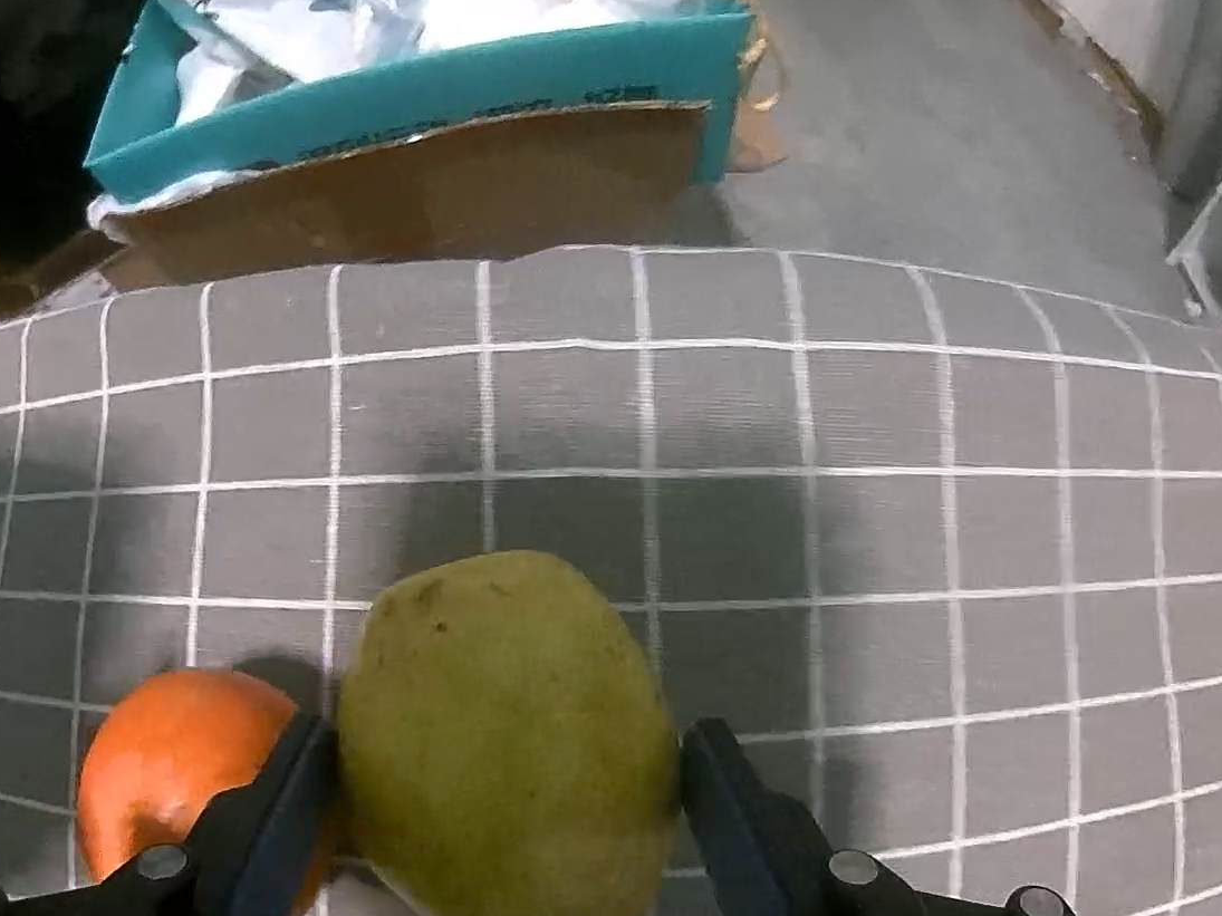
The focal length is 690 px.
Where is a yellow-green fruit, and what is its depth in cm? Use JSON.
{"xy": [509, 750], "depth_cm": 9.6}
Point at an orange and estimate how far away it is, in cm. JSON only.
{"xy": [192, 734], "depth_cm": 11.2}
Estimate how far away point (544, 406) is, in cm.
16.7
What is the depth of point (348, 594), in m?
0.17
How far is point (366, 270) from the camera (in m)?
0.17
